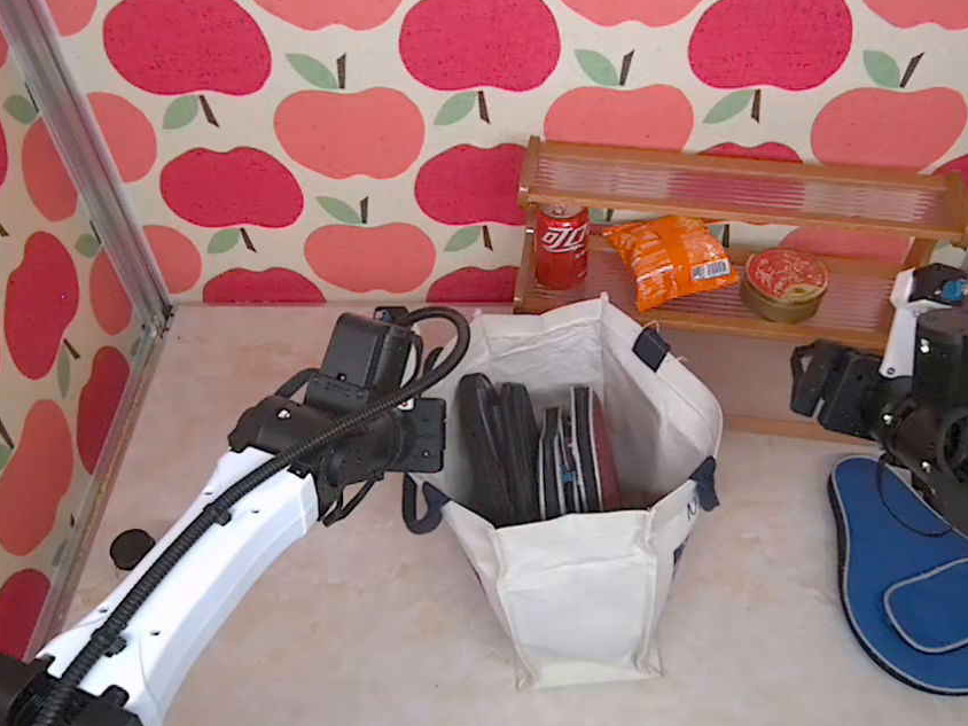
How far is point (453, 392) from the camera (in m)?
0.902
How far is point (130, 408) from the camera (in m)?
1.184
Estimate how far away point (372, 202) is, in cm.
114.2
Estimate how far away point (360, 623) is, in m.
0.930
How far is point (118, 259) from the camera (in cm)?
117.0
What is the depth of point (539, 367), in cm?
95.4
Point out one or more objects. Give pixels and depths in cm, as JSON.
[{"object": "orange snack bag", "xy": [676, 258], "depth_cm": 101.3}, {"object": "red cola can", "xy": [562, 229], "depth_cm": 96.4}]
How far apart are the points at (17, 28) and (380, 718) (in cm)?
83.5
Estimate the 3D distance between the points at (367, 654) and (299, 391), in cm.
39.3
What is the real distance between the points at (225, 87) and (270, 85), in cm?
5.6
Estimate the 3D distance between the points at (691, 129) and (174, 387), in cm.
76.4
